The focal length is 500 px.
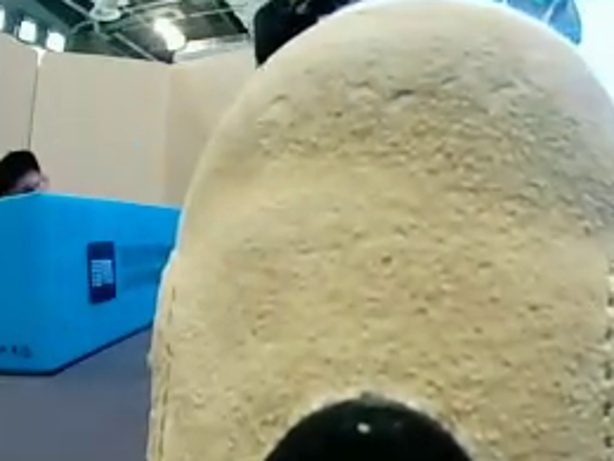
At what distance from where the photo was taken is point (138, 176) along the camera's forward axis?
275.8cm

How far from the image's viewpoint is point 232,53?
2845 mm

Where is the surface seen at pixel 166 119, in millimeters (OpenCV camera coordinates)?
(-860, -671, 2878)

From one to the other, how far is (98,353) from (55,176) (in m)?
2.380

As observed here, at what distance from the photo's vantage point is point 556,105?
5.0 cm

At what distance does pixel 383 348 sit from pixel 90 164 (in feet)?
9.306

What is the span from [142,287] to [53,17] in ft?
18.328

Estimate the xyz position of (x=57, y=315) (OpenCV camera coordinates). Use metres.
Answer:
(-0.212, 0.060, 0.378)

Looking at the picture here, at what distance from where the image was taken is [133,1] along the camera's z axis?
477.7 centimetres

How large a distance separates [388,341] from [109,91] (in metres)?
2.931

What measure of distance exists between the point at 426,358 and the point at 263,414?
18mm

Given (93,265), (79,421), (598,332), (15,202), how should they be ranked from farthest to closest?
(93,265), (15,202), (79,421), (598,332)

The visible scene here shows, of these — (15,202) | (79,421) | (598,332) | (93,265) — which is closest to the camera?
(598,332)

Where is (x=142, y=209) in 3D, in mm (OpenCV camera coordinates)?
(-192, -29, 561)

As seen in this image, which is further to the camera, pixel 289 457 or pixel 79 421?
pixel 79 421

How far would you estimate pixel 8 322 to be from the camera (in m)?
0.358

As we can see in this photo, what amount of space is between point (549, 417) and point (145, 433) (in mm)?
245

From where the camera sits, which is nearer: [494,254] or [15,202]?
[494,254]

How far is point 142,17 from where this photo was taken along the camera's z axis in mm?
5043

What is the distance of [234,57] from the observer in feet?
9.331

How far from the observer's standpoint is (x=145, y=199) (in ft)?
9.166

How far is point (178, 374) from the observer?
0.056 meters

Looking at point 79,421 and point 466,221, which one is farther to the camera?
point 79,421
